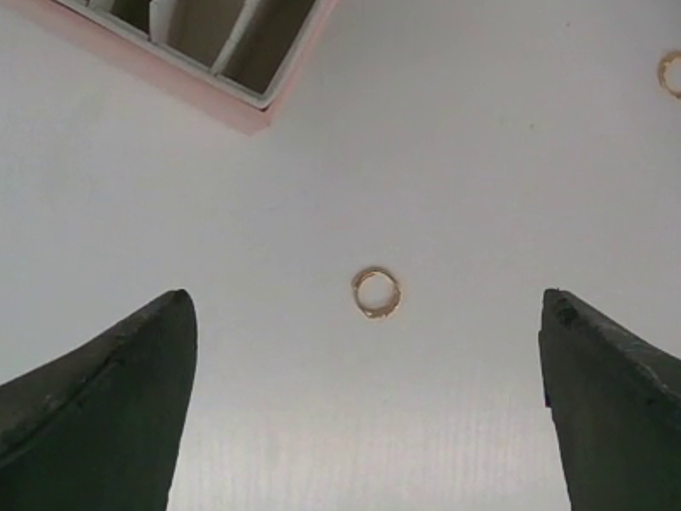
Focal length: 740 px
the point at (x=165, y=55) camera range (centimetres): 22.0
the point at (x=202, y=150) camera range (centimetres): 30.3
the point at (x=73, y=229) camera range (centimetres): 29.7
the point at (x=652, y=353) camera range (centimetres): 10.6
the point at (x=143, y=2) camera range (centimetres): 23.9
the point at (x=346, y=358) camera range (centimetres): 32.5
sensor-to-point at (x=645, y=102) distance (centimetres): 34.0
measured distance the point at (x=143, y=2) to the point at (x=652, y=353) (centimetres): 19.7
